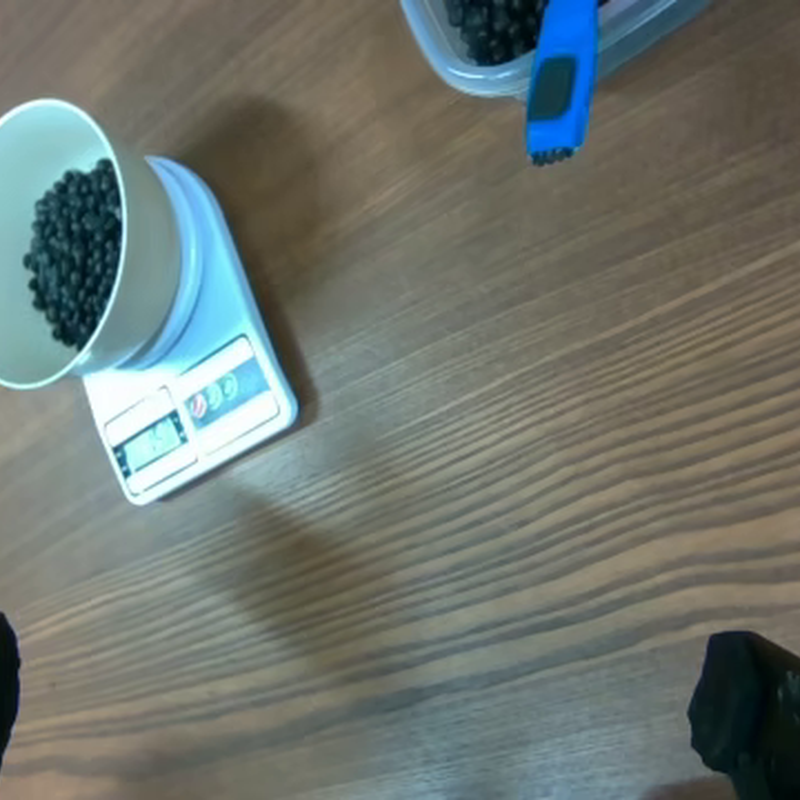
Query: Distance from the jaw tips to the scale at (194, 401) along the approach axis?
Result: 34.7 cm.
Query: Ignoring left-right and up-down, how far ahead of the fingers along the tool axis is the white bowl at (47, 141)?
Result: 39.9 cm.
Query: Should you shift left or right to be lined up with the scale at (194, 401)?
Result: Left.
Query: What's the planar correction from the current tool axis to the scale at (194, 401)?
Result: Left: 11.4 cm; down: 12.2 cm.
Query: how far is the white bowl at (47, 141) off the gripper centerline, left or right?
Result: Left: 20.2 cm.
